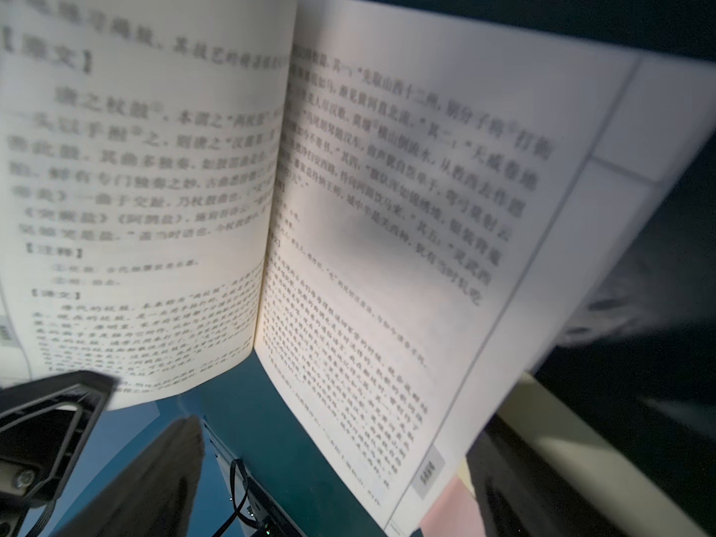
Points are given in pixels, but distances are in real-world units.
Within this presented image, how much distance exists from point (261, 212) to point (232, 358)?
8.6 centimetres

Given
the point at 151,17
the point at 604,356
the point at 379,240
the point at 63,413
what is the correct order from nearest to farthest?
the point at 151,17 → the point at 604,356 → the point at 379,240 → the point at 63,413

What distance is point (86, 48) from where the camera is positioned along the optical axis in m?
0.06

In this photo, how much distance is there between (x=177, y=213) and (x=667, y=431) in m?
0.13

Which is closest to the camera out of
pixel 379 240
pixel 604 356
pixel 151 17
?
pixel 151 17

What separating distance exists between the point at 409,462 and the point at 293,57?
14.0cm

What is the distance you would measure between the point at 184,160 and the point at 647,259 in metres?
0.11

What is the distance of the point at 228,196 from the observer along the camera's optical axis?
10.3 cm

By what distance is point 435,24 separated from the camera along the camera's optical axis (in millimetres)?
80

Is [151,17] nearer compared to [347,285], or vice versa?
[151,17]

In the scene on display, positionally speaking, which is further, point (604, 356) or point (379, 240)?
point (379, 240)

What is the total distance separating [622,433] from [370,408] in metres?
0.07

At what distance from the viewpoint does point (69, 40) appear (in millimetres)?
57

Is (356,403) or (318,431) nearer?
(356,403)

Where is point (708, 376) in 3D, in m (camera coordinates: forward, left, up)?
(0.073, -0.067, -0.019)

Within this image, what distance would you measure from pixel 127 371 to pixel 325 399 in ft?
0.28

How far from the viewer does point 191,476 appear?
0.283 ft

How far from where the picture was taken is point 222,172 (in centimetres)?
9.5

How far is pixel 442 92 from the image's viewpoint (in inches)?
3.28

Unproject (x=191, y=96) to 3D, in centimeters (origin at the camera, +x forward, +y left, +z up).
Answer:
(7.5, 4.0, 3.9)

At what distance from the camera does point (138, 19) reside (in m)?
0.06

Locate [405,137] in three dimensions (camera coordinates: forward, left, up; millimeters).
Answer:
(91, -12, 33)

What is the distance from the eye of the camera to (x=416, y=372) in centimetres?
11.3
